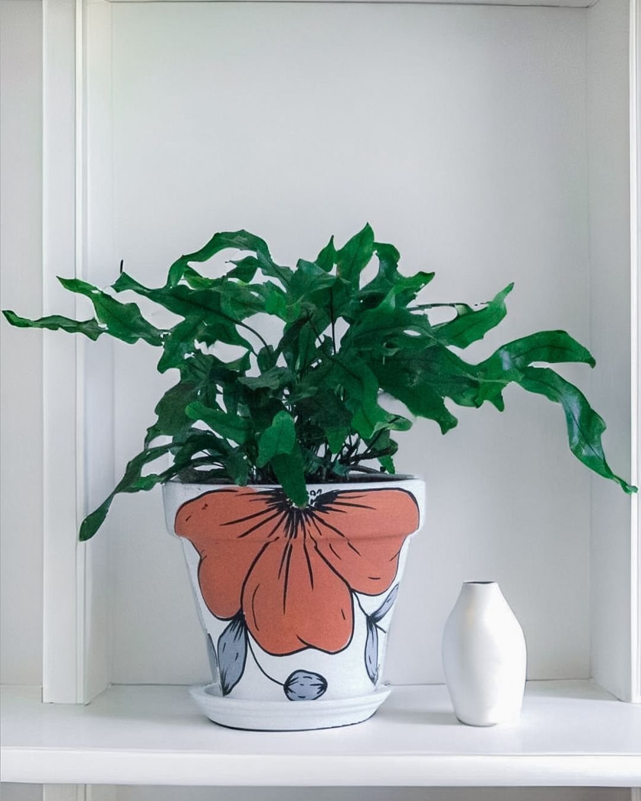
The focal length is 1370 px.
### Kindly provide the distance between the wavy-edged leaf at pixel (575, 420) and the pot saucer at pixel (285, 711). (Unit: cm)
32.1 cm

### What does the flower pot at pixel (295, 594) measure across, in cm?
18.5 cm

### real length of the pot rim, in cm?
20.6 cm

### In three-dimensional space, how far apart are the flower pot at pixel (295, 594) and the pot rim at pixel (348, 482), in cm?
9.5 cm

